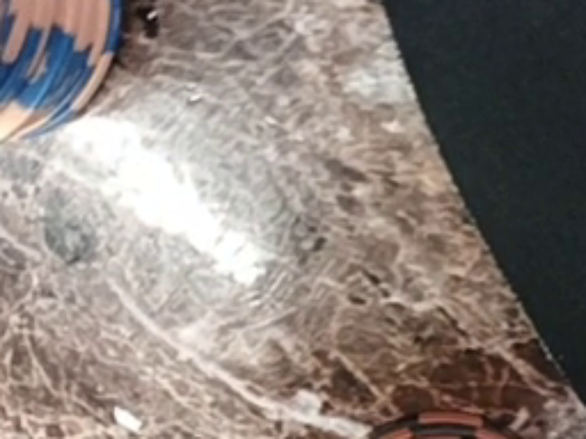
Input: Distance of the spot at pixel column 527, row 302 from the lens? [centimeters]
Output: 11.6 cm
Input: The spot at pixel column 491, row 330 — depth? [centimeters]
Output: 12.0 cm
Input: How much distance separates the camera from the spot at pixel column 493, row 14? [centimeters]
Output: 10.7 cm
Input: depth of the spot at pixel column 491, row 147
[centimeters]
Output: 11.1 cm
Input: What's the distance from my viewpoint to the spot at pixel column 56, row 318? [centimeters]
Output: 13.1 cm
